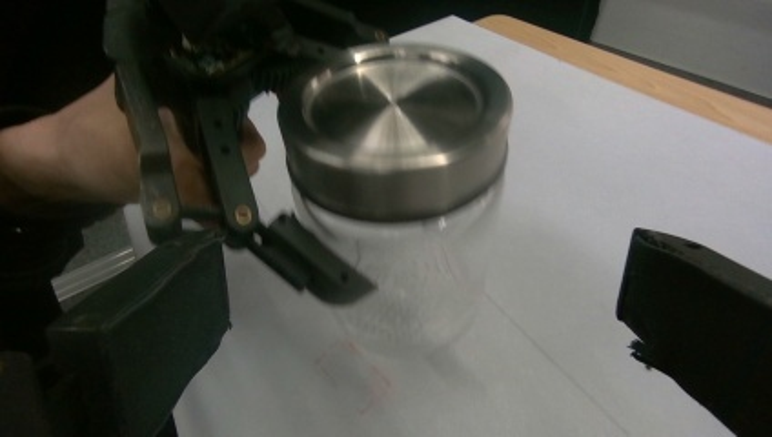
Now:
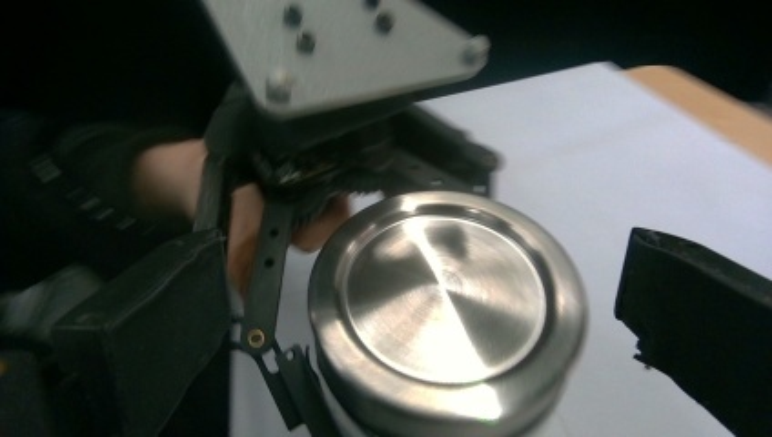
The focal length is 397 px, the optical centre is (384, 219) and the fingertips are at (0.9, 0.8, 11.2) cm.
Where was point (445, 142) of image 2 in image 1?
[338, 22]
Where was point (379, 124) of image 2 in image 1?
[275, 8]
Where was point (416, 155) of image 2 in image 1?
[316, 40]
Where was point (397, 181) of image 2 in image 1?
[309, 63]
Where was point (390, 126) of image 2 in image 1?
[284, 14]
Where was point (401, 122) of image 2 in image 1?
[291, 13]
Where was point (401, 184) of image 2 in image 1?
[314, 65]
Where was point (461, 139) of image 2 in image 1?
[350, 17]
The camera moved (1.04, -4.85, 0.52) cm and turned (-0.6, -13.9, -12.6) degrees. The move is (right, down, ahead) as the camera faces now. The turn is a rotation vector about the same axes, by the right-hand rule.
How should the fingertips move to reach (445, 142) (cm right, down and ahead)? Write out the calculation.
Same point in image 1: (338, 22)
Lens distortion: small
With the camera's turn undone = (338, 22) rotated by (0.6, 13.9, 12.6) degrees = (480, 19)
Shift in y = 19 - 142 = -123 px
Pixels from centre = 19 - 219 = -200 px
Depth = (focal length * move down - pixels from centre * move ahead) / shift = (397 * (-4.85) - (-200) * 0.52) / (-123) = (-1925.45 - (-104)) / (-123) = -1821.45 / (-123) = 14.8 cm
Right of the camera = (x - centre x) * depth / focal length = (445 - 384) * 14.8 / 397 = 2.3 cm
Down from the camera = (y - centre y) * depth / focal length = (142 - 219) * 14.8 / 397 = -2.9 cm
Offset = (right, down, depth) - fingertips = (2.3, -2.9, 14.8) - (0.9, 0.8, 11.2) = (1.4, -3.7, 3.6) cm
Is that point where the fingertips would close? no
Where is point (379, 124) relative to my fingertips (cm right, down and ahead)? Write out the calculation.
Same point in image 1: (275, 8)
Lens distortion: small
With the camera's turn undone = (275, 8) rotated by (0.6, 13.9, 12.6) degrees = (421, -1)
Shift in y = -1 - 124 = -125 px
Pixels from centre = -1 - 219 = -220 px
Depth = (focal length * move down - pixels from centre * move ahead) / shift = (397 * (-4.85) - (-220) * 0.52) / (-125) = (-1925.45 - (-114.4)) / (-125) = -1811.05 / (-125) = 14.5 cm
Right of the camera = (x - centre x) * depth / focal length = (379 - 384) * 14.5 / 397 = -0.2 cm
Down from the camera = (y - centre y) * depth / focal length = (124 - 219) * 14.5 / 397 = -3.5 cm
Offset = (right, down, depth) - fingertips = (-0.2, -3.5, 14.5) - (0.9, 0.8, 11.2) = (-1.1, -4.3, 3.3) cm
Is that point where the fingertips would close? no
